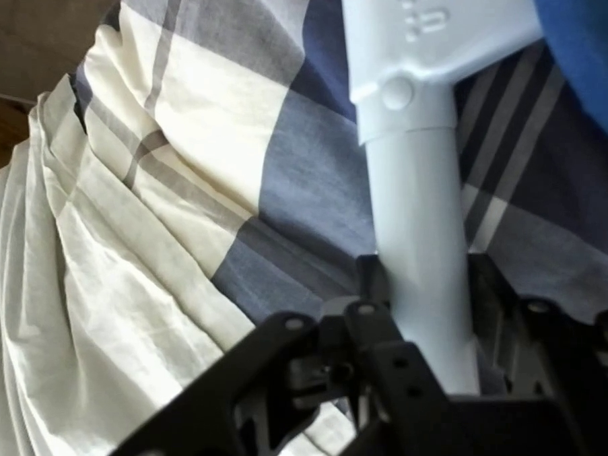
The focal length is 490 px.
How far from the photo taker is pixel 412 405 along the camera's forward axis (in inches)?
3.30

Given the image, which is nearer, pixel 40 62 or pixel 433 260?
pixel 433 260

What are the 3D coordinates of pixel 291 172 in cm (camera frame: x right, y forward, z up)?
(-0.5, 21.6, 2.4)

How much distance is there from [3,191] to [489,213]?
0.330 metres

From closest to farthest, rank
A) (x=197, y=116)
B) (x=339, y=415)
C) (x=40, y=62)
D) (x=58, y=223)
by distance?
(x=339, y=415), (x=197, y=116), (x=58, y=223), (x=40, y=62)

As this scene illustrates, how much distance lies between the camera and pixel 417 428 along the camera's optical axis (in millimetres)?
76

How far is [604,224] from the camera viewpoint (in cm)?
17.0

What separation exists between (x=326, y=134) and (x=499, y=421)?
14.3cm

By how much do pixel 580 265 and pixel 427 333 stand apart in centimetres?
7.0

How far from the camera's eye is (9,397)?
29.2cm

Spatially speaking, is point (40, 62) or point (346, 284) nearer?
point (346, 284)

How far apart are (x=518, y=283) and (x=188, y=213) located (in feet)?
0.493

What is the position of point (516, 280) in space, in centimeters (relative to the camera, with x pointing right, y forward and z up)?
(8.3, 18.6, -2.0)

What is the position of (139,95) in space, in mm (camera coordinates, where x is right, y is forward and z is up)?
(-85, 261, 68)

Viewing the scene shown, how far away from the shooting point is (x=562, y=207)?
17.6 centimetres

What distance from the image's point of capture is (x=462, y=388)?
0.505 feet

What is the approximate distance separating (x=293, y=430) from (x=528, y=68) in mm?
147

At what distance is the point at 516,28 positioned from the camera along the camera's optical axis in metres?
0.139

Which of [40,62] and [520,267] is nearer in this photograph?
[520,267]

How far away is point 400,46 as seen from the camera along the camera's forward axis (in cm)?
15.3

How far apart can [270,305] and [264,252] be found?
0.94 inches

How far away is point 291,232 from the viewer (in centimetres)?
22.2

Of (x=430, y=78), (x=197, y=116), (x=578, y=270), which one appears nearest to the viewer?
(x=430, y=78)
